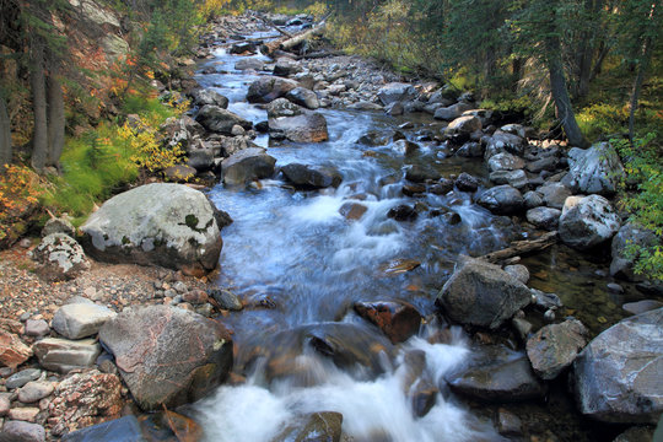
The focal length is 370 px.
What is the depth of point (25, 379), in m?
3.650
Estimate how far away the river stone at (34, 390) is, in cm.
351.0
